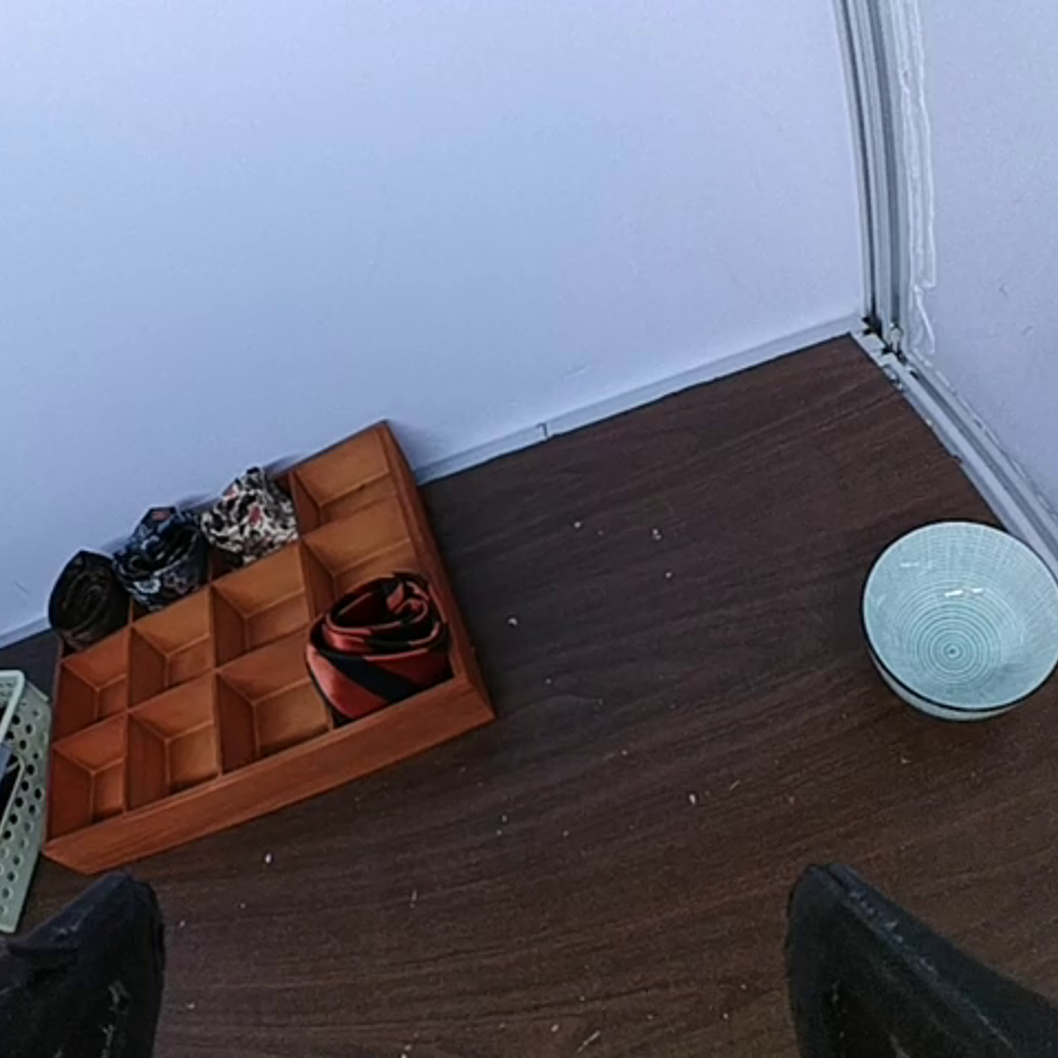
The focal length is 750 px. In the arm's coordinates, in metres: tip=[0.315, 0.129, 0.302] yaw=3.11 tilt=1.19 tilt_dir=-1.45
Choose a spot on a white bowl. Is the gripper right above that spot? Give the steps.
White bowl: pixel (964, 605)
Going straight down, the gripper lands at: (691, 1029)
Error right in the image ≈ 0.191 m
Error up in the image ≈ 0.182 m
Image right, in the arm's axes = (cos(yaw), sin(yaw)) = (cos(3.11), sin(3.11)) = (-1.000, 0.032)
Image up, in the arm's axes = (-sin(yaw), cos(yaw)) = (-0.032, -1.000)
Move = error right · image right + error up · image up = 0.191 · (-1.000, 0.032) + 0.182 · (-0.032, -1.000) = (-0.197, -0.176) m
Target = tip + move = (0.315, 0.129) + (-0.197, -0.176) = (0.118, -0.047) m
Distance to move = √((-0.197)² + (-0.176)²) = 0.264 m
Lined up (within 0.02 m)? 0.264 ≥ 0.02, so no
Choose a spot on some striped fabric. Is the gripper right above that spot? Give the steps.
Striped fabric: pixel (375, 651)
Going straight down, the gripper lands at: (691, 1029)
Error right in the image ≈ -0.135 m
Error up in the image ≈ 0.208 m
Image right, in the arm's axes = (cos(yaw), sin(yaw)) = (cos(3.11), sin(3.11)) = (-1.000, 0.032)
Image up, in the arm's axes = (-sin(yaw), cos(yaw)) = (-0.032, -1.000)
Move = error right · image right + error up · image up = -0.135 · (-1.000, 0.032) + 0.208 · (-0.032, -1.000) = (0.128, -0.212) m
Target = tip + move = (0.315, 0.129) + (0.128, -0.212) = (0.443, -0.083) m
Distance to move = √(0.128² + (-0.212)²) = 0.248 m
Lined up (within 0.02 m)? 0.248 ≥ 0.02, so no
